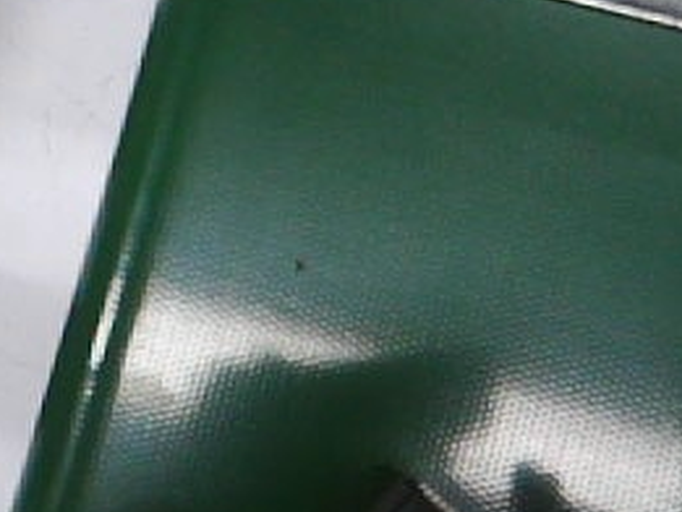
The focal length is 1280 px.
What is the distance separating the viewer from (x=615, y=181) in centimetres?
17.6

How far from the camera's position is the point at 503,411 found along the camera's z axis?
0.569ft

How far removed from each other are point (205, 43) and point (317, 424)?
0.182 ft

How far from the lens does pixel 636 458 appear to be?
17.2cm

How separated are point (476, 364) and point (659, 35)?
0.05 m

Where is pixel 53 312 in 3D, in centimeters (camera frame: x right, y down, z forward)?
(-5.5, 1.1, 24.6)

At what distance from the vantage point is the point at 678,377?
0.568ft

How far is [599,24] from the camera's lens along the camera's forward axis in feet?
0.58

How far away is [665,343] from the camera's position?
17.4 centimetres

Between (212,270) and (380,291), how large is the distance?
0.02 meters

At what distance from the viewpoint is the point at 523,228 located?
17.6 centimetres

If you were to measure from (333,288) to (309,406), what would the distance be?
0.02 m

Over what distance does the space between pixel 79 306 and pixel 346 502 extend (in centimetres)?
4.7

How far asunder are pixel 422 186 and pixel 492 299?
0.72 inches

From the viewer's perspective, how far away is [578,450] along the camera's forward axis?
0.17 m

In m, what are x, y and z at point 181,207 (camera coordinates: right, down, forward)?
(-0.022, -0.007, 0.178)

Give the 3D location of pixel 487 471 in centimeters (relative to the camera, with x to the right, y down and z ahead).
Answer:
(2.0, 2.9, 17.2)

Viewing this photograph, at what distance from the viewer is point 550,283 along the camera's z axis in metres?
0.17
